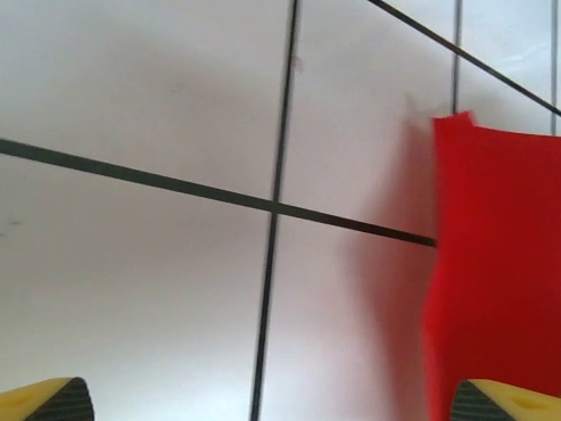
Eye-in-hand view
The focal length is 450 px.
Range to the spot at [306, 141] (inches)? 6.8 inches
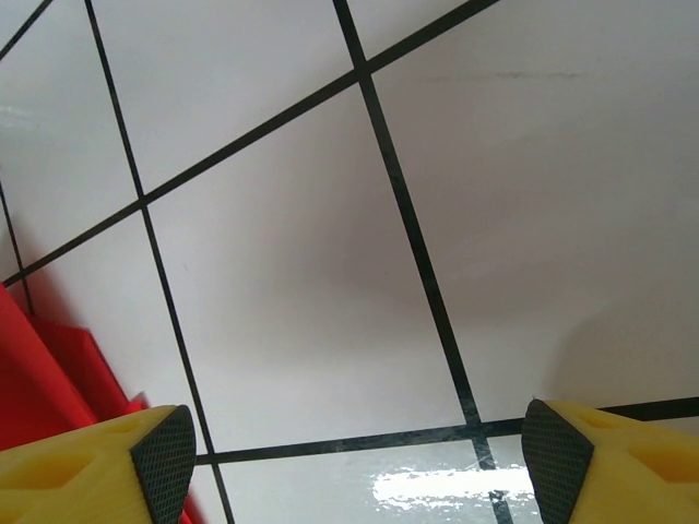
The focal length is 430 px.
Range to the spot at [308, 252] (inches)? 5.1 inches
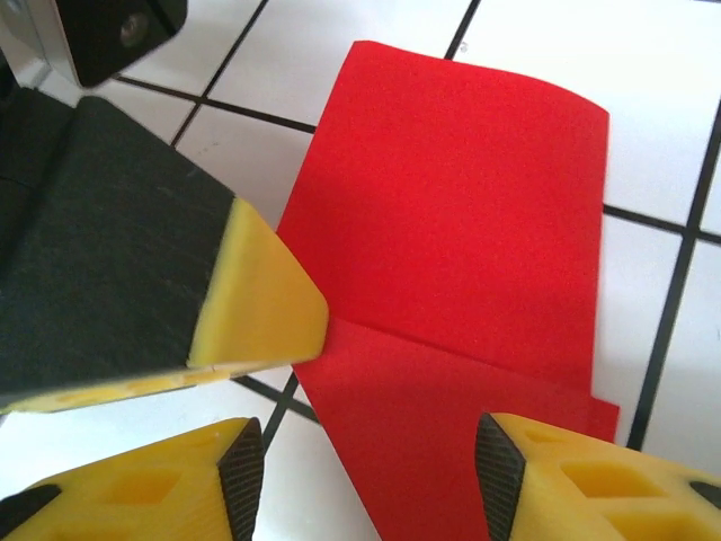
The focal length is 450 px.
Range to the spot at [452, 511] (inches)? 4.9 inches
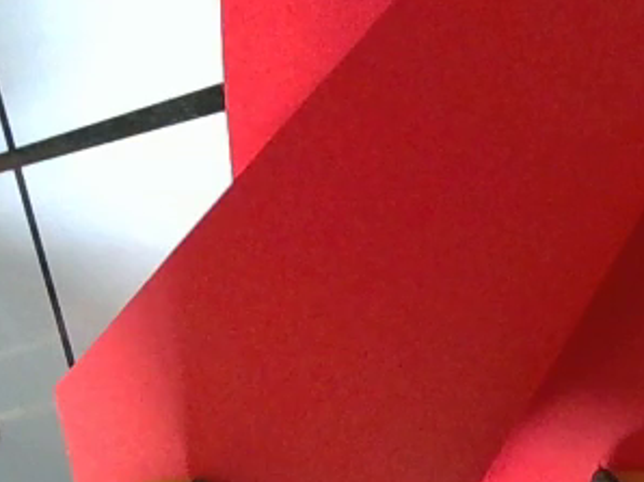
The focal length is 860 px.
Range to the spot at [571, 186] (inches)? 2.9 inches
